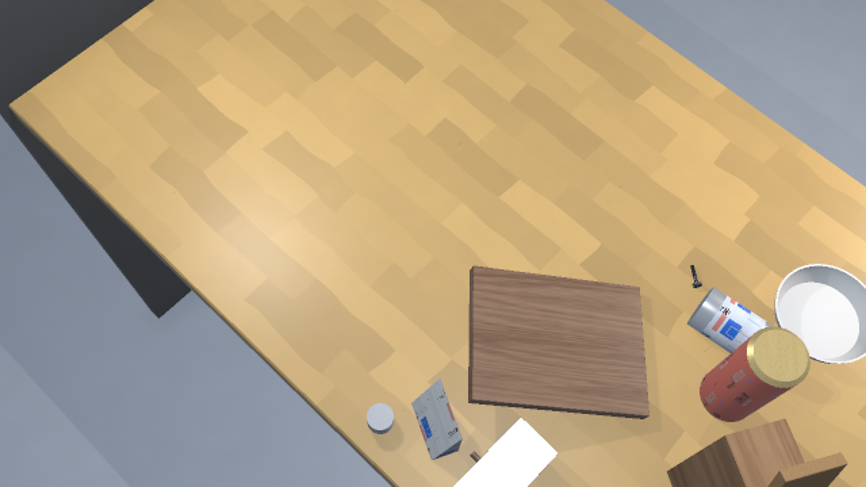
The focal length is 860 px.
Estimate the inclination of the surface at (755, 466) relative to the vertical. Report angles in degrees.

roughly 90 degrees

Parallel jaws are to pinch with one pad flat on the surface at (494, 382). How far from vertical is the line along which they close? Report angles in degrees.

roughly 13 degrees

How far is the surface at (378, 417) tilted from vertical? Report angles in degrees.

roughly 90 degrees

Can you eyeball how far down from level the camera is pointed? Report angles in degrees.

roughly 65 degrees

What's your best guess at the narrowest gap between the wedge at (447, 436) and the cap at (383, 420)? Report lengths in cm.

roughly 2 centimeters

